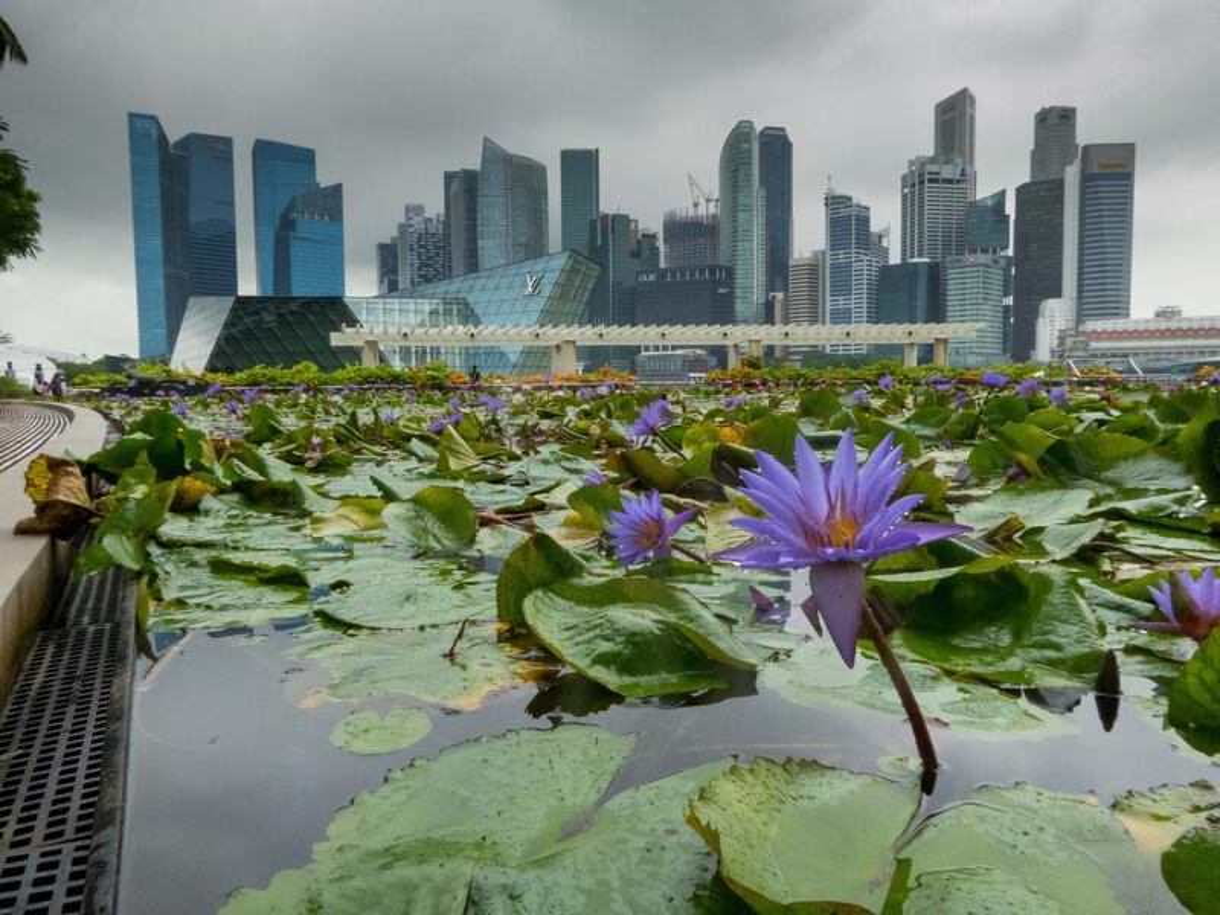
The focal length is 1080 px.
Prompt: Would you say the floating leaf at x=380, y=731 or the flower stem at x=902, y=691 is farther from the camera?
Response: I think the floating leaf.

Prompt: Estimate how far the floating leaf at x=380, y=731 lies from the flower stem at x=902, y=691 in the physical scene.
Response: Close to 34 cm.

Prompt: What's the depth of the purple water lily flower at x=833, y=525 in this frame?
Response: 59 cm from the camera.

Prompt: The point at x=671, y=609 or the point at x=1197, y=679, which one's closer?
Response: The point at x=1197, y=679 is nearer the lens.

